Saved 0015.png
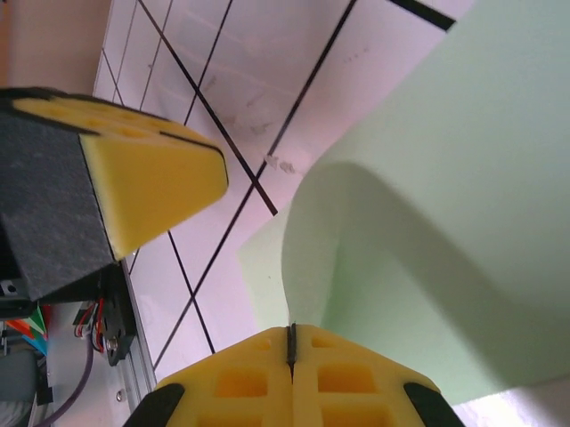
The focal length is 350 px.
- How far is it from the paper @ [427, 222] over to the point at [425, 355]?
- 4.3cm
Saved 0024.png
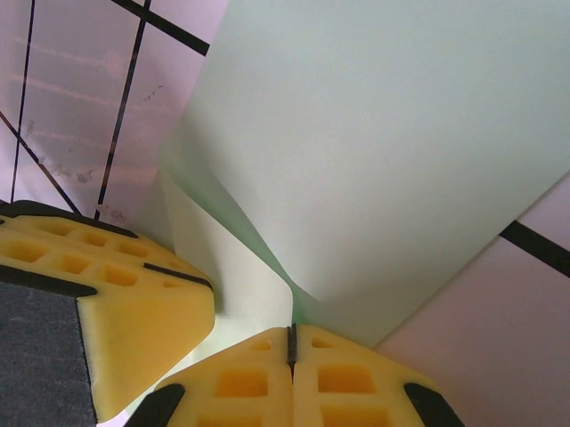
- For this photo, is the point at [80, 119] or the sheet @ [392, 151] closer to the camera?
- The sheet @ [392, 151]
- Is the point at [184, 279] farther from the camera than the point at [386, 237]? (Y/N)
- Y
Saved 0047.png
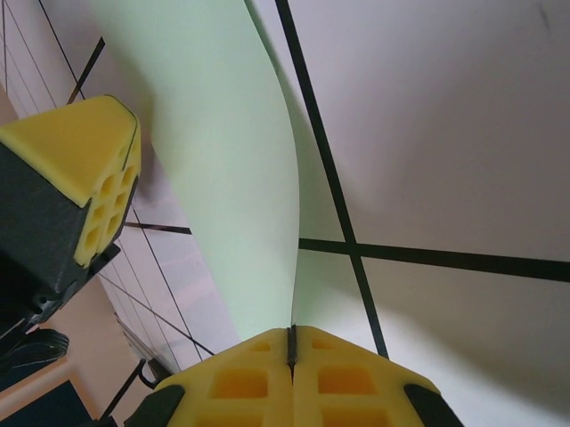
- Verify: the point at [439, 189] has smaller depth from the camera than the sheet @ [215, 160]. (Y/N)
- Y
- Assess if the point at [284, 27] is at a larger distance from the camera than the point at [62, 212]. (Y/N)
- N
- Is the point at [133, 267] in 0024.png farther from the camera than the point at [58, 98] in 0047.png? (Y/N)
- N
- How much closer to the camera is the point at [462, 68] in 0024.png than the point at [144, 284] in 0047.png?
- 26.2cm
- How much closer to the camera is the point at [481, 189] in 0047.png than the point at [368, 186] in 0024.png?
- 2.0cm
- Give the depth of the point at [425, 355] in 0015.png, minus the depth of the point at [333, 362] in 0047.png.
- 4.0cm
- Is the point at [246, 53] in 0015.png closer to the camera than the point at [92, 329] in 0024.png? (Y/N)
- N
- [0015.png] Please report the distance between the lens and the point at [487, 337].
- 9.8cm
